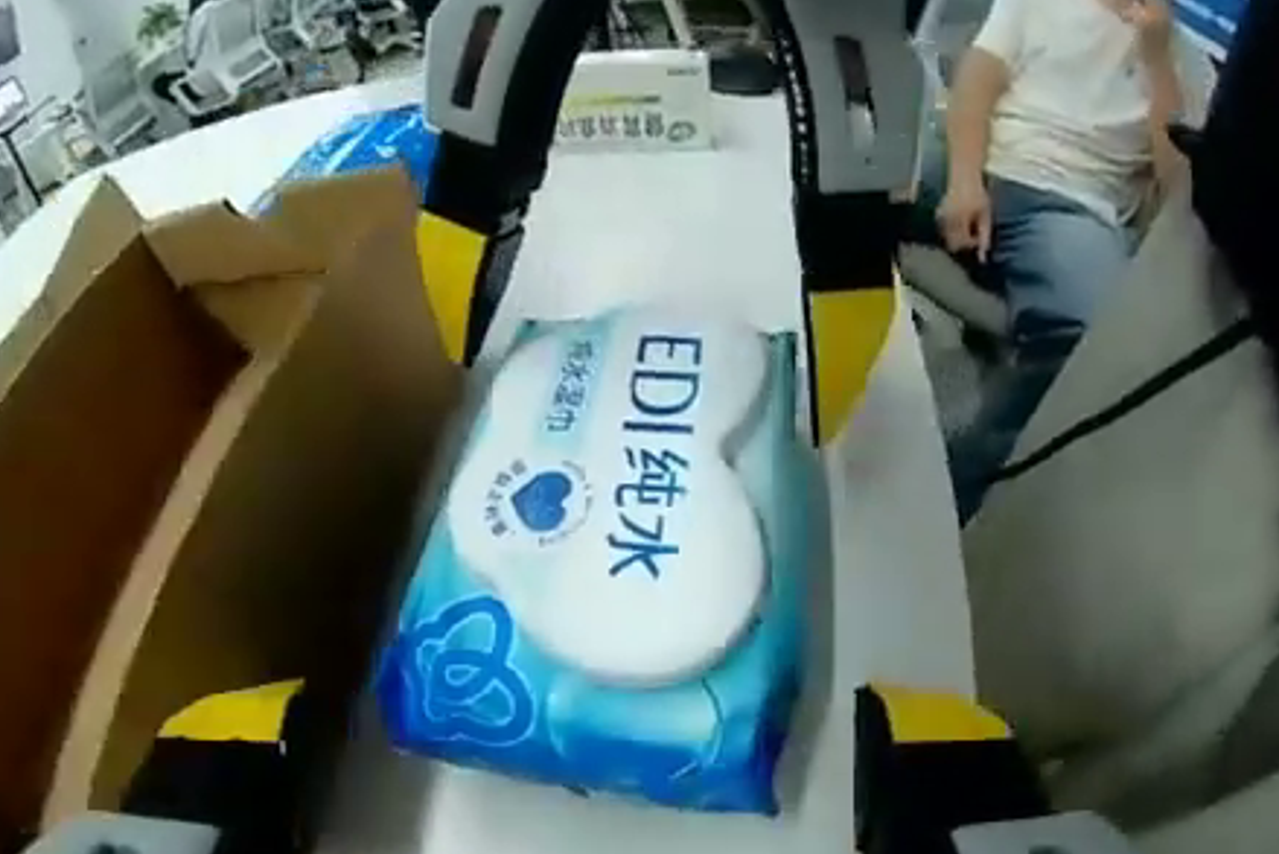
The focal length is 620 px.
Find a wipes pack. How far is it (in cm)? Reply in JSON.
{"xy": [601, 631], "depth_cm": 12.1}
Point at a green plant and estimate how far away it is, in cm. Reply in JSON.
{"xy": [161, 18], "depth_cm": 267.3}
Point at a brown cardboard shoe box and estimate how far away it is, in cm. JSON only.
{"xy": [152, 514], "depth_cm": 23.0}
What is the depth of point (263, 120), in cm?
61.0
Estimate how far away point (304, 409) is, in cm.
14.8
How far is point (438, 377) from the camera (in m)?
0.232
